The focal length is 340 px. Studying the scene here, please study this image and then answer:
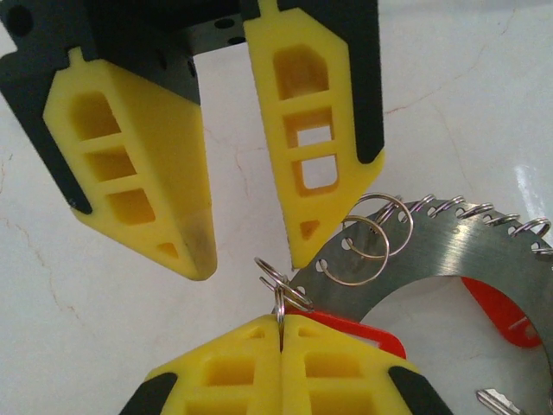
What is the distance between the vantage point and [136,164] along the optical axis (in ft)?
0.27

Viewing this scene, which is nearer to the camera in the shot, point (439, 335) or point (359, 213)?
point (439, 335)

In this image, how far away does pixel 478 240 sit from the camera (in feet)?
0.41

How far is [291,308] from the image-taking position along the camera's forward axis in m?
0.10

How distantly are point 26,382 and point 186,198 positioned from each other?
22.5 centimetres

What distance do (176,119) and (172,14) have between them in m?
0.03

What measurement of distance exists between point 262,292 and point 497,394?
12.2 centimetres

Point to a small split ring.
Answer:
[276, 281]

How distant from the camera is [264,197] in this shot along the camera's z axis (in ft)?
0.73

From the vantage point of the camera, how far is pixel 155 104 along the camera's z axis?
0.300 ft

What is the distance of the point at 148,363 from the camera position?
20.4cm

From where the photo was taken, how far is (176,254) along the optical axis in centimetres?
9.3

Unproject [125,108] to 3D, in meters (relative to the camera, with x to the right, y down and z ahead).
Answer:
(-0.034, -0.022, 0.076)

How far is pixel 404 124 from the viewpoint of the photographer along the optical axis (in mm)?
212

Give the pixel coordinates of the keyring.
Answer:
(449, 251)

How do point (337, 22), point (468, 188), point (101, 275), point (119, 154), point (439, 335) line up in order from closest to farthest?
point (337, 22) < point (119, 154) < point (439, 335) < point (468, 188) < point (101, 275)

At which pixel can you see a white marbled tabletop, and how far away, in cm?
(104, 311), 22.8 cm

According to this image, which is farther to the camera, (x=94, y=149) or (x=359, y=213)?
(x=359, y=213)

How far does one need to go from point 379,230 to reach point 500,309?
75 millimetres

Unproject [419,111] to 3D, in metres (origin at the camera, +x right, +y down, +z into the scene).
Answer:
(0.090, -0.060, 0.213)
